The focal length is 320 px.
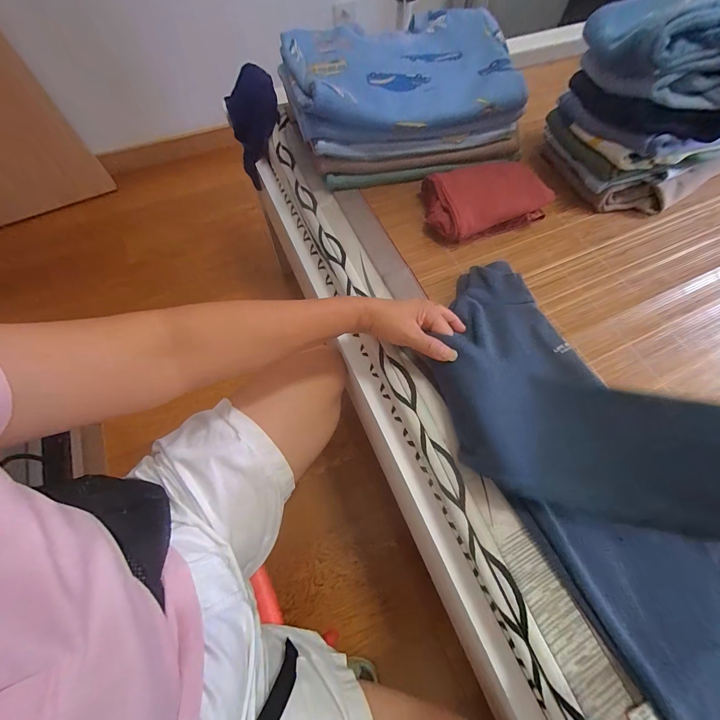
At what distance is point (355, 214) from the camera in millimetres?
506

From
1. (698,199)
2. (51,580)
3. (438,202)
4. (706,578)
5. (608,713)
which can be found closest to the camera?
(51,580)

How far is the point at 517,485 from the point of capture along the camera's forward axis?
1.014 feet

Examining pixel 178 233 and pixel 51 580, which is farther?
pixel 178 233

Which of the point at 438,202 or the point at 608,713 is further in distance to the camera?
the point at 438,202

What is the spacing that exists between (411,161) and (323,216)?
0.175m

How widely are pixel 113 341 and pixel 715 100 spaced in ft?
2.403

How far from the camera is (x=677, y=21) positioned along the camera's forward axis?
36.5 centimetres

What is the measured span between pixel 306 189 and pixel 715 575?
70.6 centimetres

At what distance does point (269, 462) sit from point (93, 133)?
1107mm

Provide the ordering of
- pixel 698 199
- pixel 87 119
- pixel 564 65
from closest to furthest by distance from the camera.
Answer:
pixel 698 199, pixel 564 65, pixel 87 119

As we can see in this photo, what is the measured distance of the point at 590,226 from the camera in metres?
0.525

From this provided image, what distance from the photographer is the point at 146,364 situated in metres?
0.276

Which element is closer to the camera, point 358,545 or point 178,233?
point 358,545

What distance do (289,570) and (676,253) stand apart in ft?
3.019

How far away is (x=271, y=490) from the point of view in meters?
0.443

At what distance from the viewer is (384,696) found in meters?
0.387

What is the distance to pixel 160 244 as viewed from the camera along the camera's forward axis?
113.7 cm

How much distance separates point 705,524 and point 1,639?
478mm

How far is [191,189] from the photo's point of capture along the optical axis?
43.54 inches

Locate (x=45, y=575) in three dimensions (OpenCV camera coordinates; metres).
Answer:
(-0.187, 0.127, 0.189)

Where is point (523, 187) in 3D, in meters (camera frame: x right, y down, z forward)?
(0.248, -0.261, 0.483)

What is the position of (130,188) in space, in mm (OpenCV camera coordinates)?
(-782, -587, 1089)
